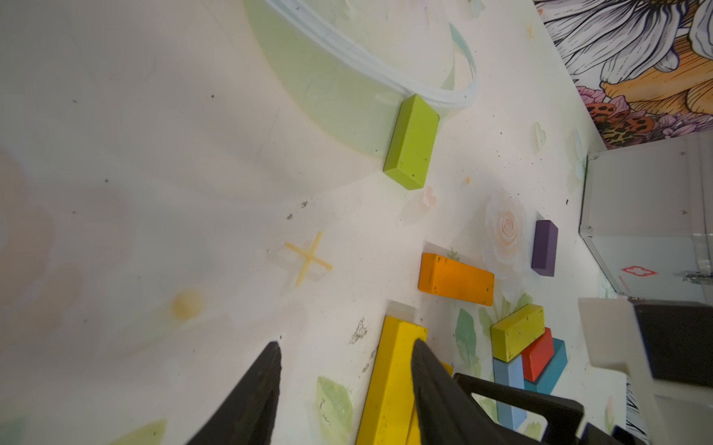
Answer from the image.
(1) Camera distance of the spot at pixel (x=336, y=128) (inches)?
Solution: 6.4
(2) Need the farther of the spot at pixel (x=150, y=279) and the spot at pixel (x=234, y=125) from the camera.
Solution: spot at pixel (x=234, y=125)
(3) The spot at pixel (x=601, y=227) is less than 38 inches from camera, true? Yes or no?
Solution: Yes.
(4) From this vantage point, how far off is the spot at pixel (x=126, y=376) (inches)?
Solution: 4.0
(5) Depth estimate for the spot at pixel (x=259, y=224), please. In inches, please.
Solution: 5.2
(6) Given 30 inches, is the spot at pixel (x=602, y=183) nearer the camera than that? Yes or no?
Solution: Yes.
